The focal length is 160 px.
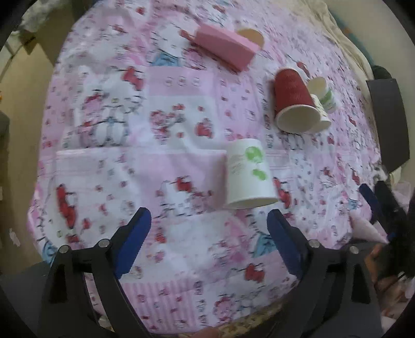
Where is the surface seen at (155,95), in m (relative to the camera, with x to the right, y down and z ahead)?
(-0.080, -0.107, 0.215)

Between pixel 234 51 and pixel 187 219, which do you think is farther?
pixel 234 51

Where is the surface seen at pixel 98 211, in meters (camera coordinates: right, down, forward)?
(-0.135, 0.055, 0.156)

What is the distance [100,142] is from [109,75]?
0.112 metres

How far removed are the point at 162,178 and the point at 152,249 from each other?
0.092 metres

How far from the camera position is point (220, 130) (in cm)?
23.7

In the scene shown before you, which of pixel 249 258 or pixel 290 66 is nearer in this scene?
pixel 249 258

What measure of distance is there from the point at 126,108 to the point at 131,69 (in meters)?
0.074

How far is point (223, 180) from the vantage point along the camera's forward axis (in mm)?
227

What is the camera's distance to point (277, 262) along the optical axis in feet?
0.727

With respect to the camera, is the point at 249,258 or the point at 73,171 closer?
the point at 73,171

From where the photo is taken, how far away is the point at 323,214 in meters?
0.271

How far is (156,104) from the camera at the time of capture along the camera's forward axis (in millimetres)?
214

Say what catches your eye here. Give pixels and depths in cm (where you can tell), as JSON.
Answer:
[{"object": "pink cup", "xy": [224, 46], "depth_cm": 23.1}, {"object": "pink patterned bedspread", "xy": [135, 166], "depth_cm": 18.7}, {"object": "dark board", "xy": [389, 117]}, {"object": "white paper cup", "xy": [247, 174], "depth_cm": 17.5}, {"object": "red cup", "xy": [295, 100], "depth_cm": 21.9}]

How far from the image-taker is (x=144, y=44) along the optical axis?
20.8 cm

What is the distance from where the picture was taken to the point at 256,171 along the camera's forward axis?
175mm

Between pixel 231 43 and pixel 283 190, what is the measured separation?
10.82 inches

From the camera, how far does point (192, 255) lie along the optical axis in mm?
182
